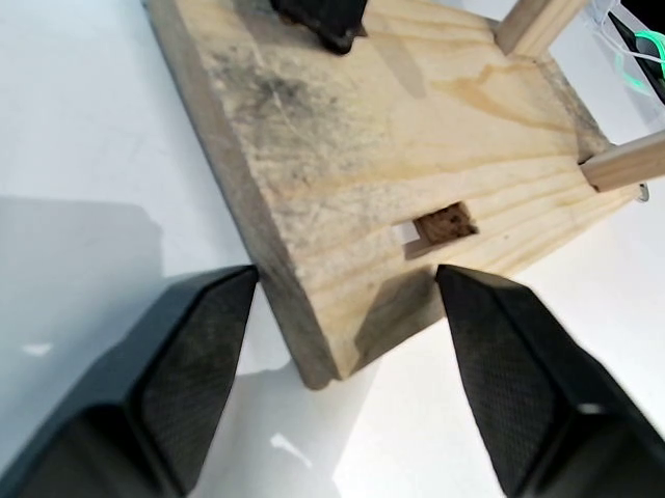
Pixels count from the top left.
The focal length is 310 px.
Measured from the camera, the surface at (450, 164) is 13cm away.
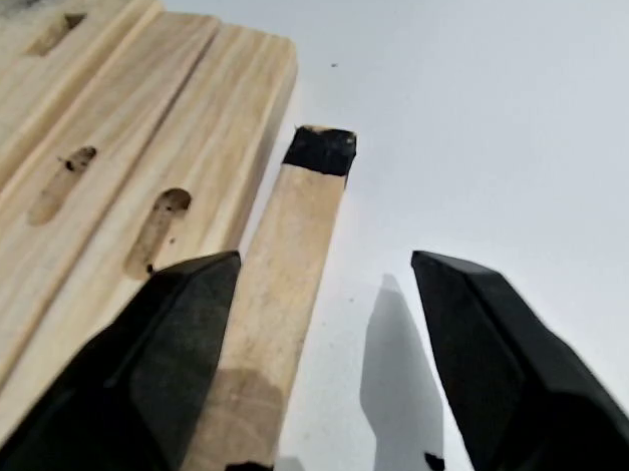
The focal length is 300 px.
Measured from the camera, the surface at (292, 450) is 8cm away.
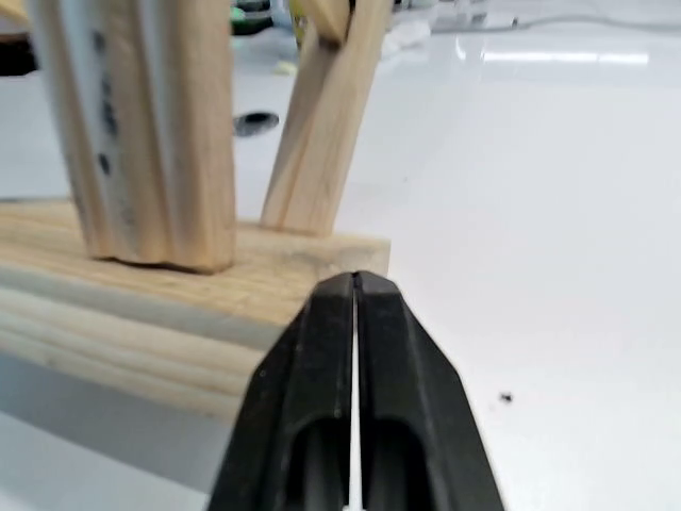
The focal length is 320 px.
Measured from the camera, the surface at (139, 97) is 10cm away.
